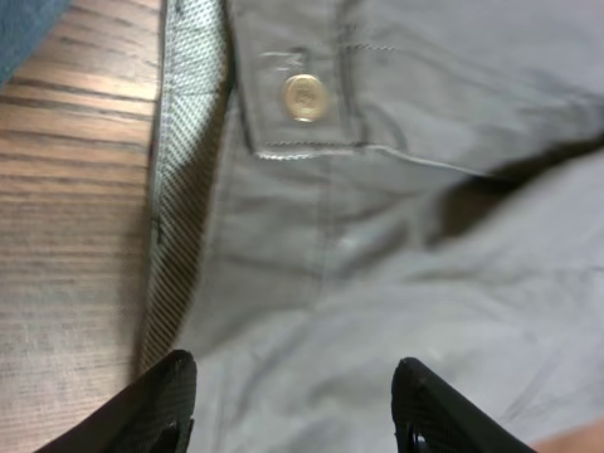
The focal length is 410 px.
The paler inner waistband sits 14.3 cm from the camera.
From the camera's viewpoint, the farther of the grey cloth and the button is the grey cloth.
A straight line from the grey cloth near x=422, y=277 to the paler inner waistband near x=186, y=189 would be 12.0 cm long.
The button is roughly 1.7 cm across.
